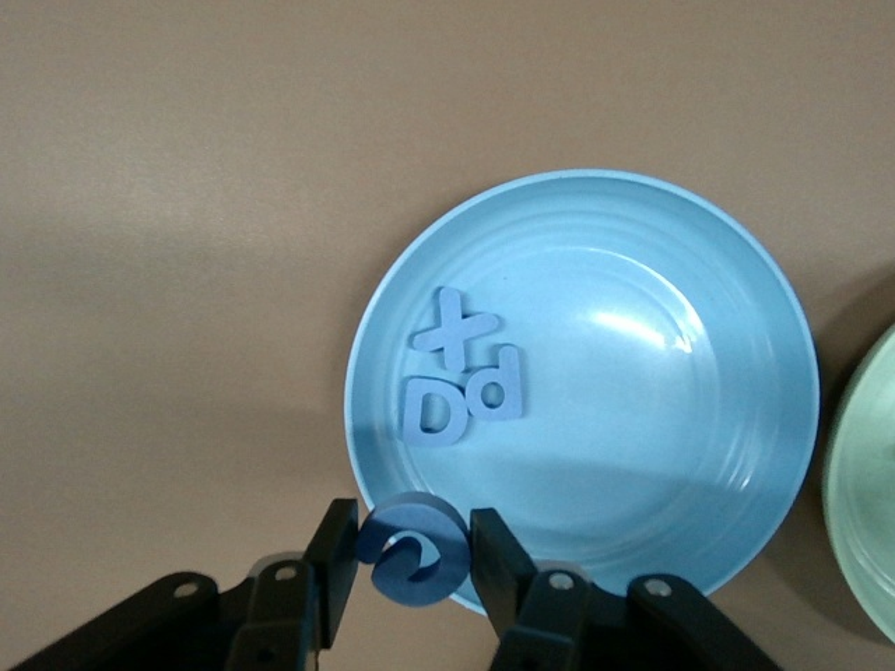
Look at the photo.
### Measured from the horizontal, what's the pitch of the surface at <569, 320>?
1°

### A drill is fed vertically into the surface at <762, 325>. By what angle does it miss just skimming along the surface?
48°

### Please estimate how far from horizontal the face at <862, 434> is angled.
26°

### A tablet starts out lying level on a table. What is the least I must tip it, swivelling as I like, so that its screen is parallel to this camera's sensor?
5°

